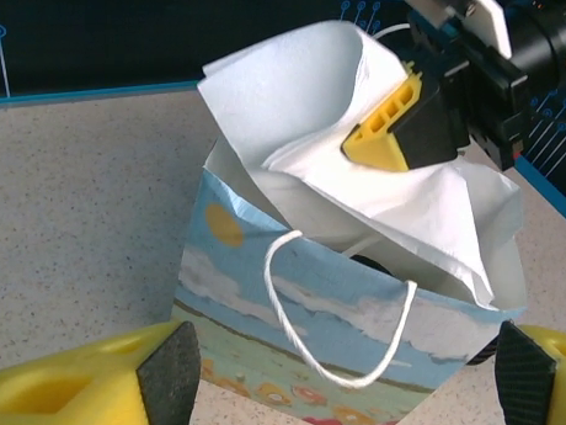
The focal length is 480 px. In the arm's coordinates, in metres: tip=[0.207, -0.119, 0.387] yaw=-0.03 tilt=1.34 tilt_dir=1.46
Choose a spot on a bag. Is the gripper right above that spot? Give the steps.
Bag: at (338, 344)
Where the gripper would land: below the picture
Gap right in the picture ~ 0.065 m
Gap up in the picture ~ 0.122 m
Picture right, in the arm's axes = (cos(yaw), sin(yaw)) = (cos(-0.03), sin(-0.03)) = (1.000, -0.030)
Picture up, in the arm's axes = (-sin(yaw), cos(yaw)) = (0.030, 1.000)
Move = gap right * picture right + gap up * picture up = 0.065 * (1.000, -0.030) + 0.122 * (0.030, 1.000) = (0.069, 0.120) m
Goal = tip + move = (0.207, -0.119) + (0.069, 0.120) = (0.276, 0.001) m
Length of the move = sqrt(0.069**2 + 0.120**2) = 0.138 m
Lined up (within 0.02 m)? 0.138 >= 0.02, so no
